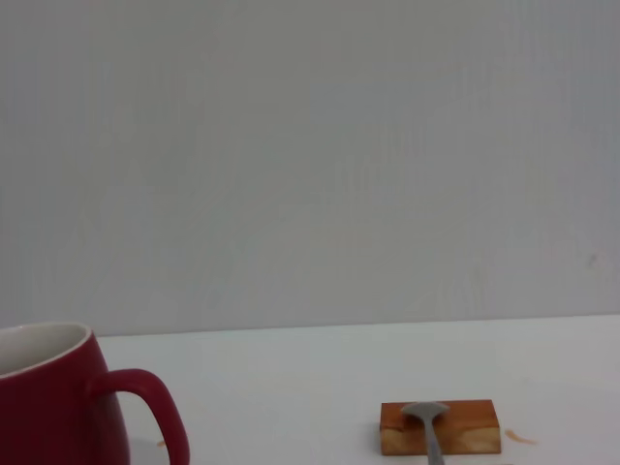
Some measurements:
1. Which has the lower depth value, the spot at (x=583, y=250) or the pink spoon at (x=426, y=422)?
the pink spoon at (x=426, y=422)
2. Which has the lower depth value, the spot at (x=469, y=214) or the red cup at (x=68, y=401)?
the red cup at (x=68, y=401)
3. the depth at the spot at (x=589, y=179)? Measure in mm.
It's about 461 mm away.
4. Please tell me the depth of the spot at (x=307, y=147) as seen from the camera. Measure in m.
It's roughly 0.481 m from the lens.
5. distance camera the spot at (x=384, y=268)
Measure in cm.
I'd say 50.0 cm.
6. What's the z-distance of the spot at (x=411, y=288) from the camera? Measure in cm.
Looks like 50.1 cm.
